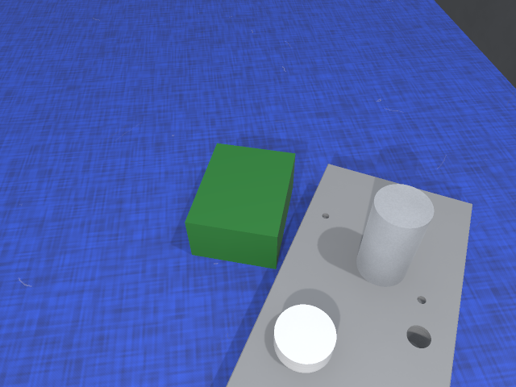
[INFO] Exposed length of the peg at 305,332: 0.010 m
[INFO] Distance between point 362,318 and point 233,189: 0.104 m
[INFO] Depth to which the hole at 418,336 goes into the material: 0.018 m
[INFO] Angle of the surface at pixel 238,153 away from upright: 90 deg
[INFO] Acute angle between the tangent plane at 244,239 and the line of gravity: 0 deg
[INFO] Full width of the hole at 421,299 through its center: 0.004 m
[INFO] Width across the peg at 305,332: 0.028 m
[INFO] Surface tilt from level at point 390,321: 0 deg
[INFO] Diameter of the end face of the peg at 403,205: 0.026 m
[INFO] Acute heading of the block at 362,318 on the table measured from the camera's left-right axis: 67 deg
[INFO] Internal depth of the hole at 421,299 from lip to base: 0.003 m
